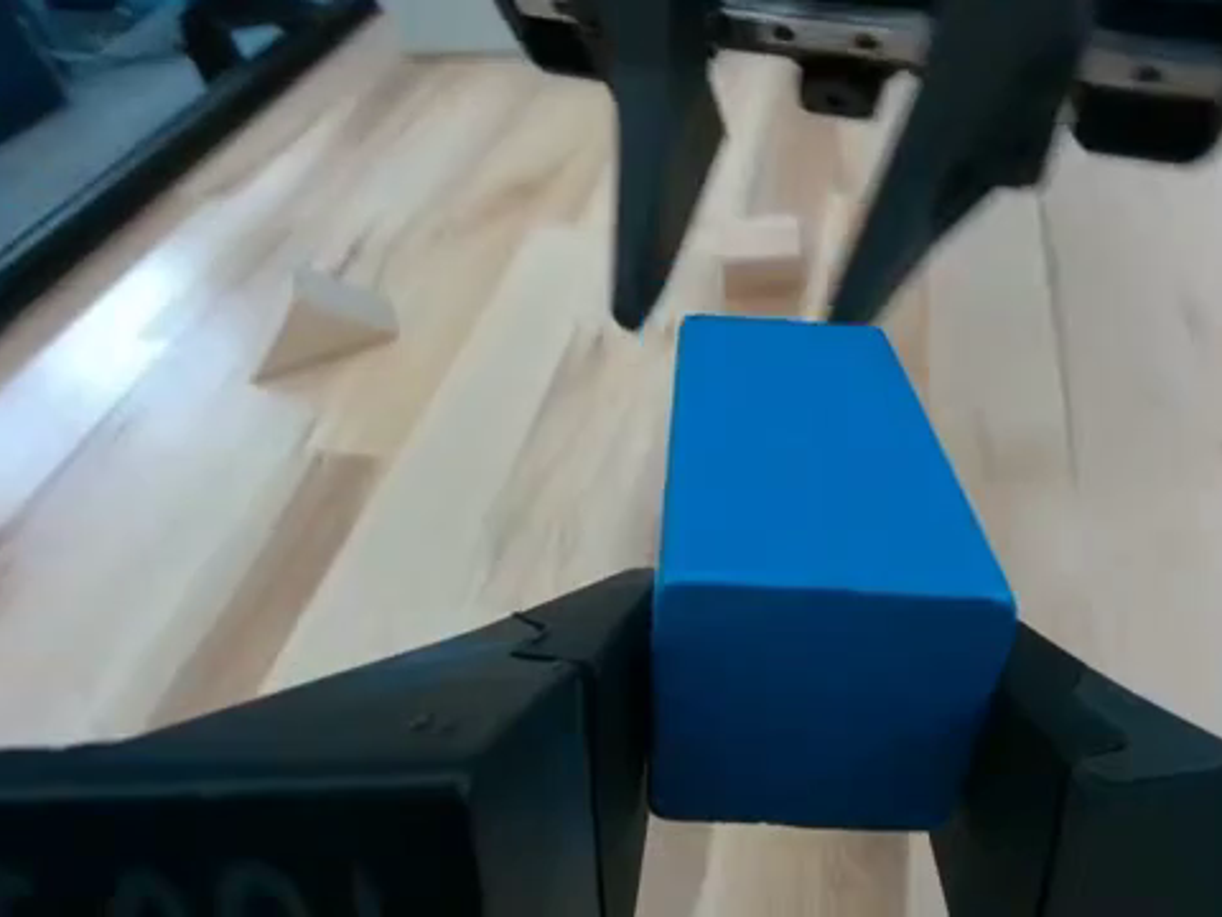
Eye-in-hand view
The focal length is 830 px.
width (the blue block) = 31mm
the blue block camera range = 74mm
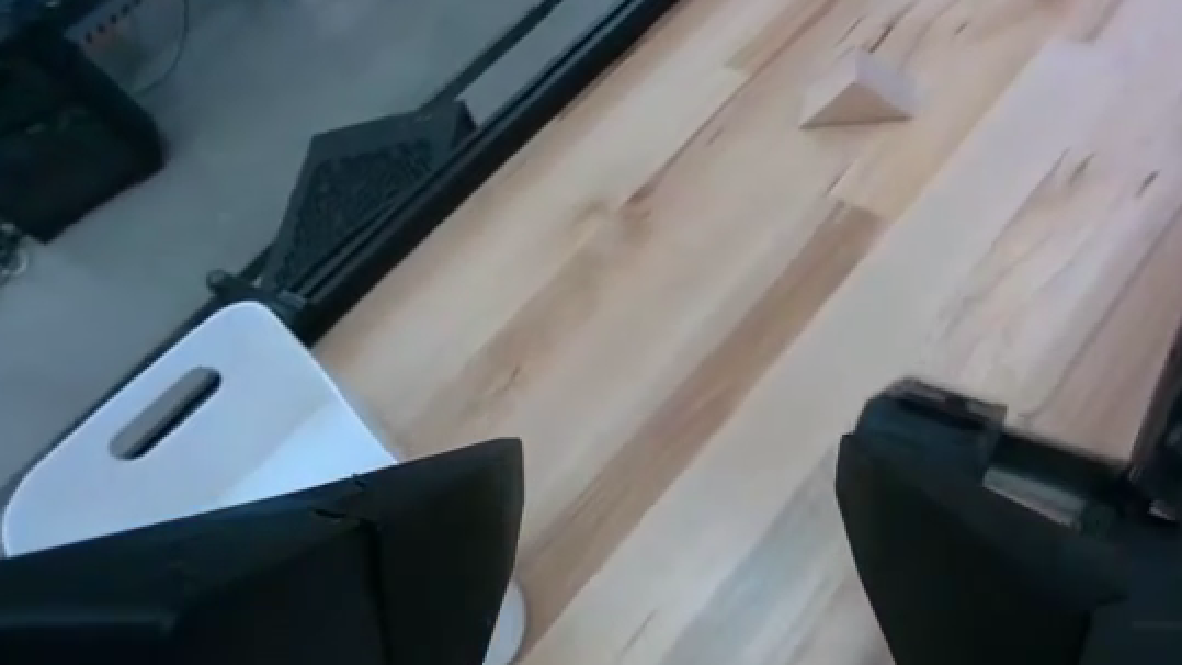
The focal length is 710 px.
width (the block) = 36mm
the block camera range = 370mm
